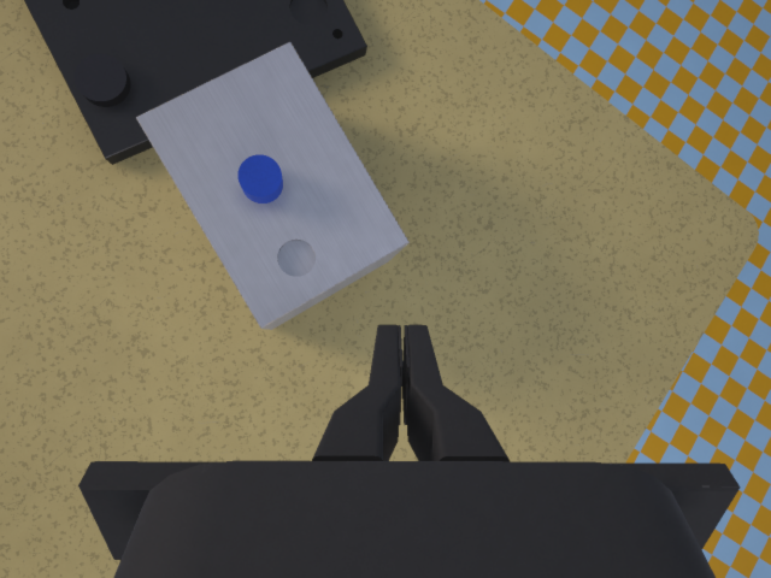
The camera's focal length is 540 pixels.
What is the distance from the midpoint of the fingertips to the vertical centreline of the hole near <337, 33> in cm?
18 cm
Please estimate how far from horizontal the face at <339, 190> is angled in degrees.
0°
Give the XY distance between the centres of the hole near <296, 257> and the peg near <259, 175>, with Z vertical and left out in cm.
4 cm
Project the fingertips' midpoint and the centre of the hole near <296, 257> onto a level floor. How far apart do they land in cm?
5 cm
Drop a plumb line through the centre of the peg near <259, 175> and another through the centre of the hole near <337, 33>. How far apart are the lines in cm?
11 cm
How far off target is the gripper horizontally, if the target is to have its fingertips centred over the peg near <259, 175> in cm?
9 cm
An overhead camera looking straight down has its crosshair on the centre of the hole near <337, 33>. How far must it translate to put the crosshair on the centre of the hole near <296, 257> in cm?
14 cm
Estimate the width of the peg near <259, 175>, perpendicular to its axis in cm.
2 cm
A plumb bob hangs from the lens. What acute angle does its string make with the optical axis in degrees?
9°
